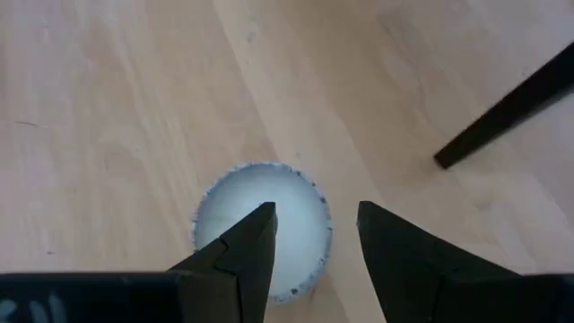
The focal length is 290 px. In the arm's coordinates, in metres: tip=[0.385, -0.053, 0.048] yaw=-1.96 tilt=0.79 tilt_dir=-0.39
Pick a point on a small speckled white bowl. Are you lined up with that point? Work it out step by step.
Small speckled white bowl: at (300, 226)
Spot straight below the gripper: (311, 224)
Gap right in the picture ≈ -0.005 m
Gap up in the picture ≈ -0.001 m
Picture right, in the arm's axes = (cos(yaw), sin(yaw)) = (cos(-1.96), sin(-1.96)) = (-0.379, -0.925)
Picture up, in the arm's axes = (-sin(yaw), cos(yaw)) = (0.925, -0.379)
Move = gap right × picture right + gap up × picture up = -0.005 × (-0.379, -0.925) + (-0.001) × (0.925, -0.379) = (0.001, 0.005) m
Goal = tip + move = (0.385, -0.053) + (0.001, 0.005) = (0.386, -0.048) m
Distance to move = √(0.001² + 0.005²) = 0.005 m
Lined up (within 0.02 m)? 0.005 < 0.02, so yes
